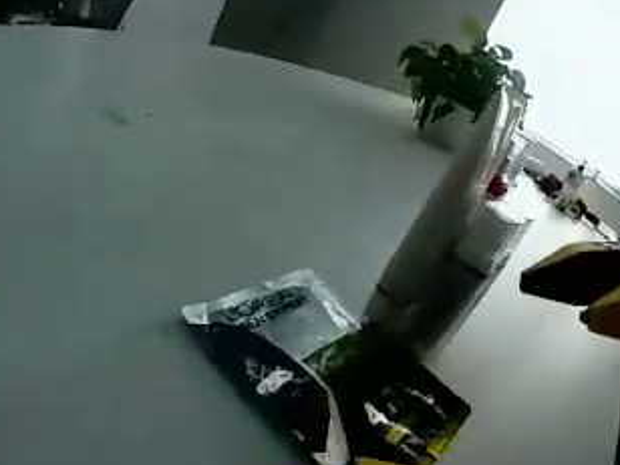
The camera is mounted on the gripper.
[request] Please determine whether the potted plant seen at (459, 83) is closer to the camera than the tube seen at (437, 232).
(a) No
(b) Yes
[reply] (a) No
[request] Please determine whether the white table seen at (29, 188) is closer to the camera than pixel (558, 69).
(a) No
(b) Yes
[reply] (b) Yes
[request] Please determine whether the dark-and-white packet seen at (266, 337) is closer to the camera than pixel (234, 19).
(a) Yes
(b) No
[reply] (a) Yes
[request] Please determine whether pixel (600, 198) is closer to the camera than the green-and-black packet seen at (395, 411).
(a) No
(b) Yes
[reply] (a) No
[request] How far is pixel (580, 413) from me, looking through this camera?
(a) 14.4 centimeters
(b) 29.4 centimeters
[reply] (b) 29.4 centimeters
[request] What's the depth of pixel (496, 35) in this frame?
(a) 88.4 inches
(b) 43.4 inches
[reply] (a) 88.4 inches
